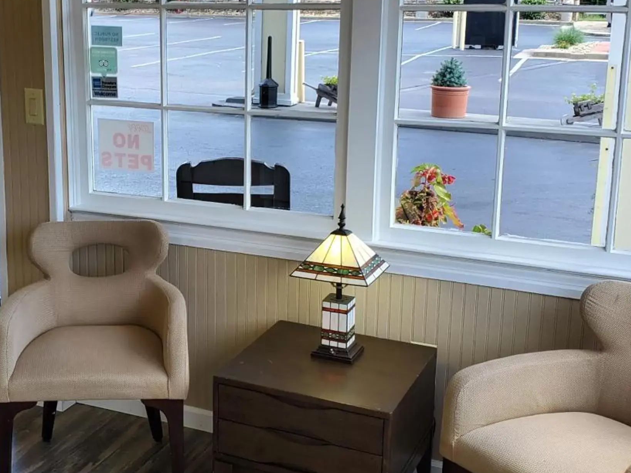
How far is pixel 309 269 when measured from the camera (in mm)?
2869

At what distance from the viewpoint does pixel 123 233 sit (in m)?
3.30

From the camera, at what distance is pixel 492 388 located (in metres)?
2.64

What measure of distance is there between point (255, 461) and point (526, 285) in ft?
3.35

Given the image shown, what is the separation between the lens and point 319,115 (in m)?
3.15

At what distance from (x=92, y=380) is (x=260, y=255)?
30.3 inches

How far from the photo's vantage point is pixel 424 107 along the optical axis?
3041 millimetres

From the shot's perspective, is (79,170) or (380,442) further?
(79,170)

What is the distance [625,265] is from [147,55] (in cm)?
179

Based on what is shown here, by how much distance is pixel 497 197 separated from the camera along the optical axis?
3.01 meters

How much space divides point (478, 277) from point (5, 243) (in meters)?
1.86

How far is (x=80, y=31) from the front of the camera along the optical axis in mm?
3340

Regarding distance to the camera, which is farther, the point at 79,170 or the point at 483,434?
the point at 79,170

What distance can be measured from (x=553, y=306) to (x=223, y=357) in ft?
3.97

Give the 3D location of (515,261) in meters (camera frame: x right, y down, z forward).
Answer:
(0.63, 0.08, 3.00)

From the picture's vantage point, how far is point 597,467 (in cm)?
245

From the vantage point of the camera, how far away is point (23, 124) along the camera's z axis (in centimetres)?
342

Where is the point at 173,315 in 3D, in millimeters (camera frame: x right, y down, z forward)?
(-472, 262, 2990)

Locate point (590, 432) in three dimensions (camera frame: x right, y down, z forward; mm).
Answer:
(751, 537, 2631)

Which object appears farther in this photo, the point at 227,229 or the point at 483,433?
the point at 227,229

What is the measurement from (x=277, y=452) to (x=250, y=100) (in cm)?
122
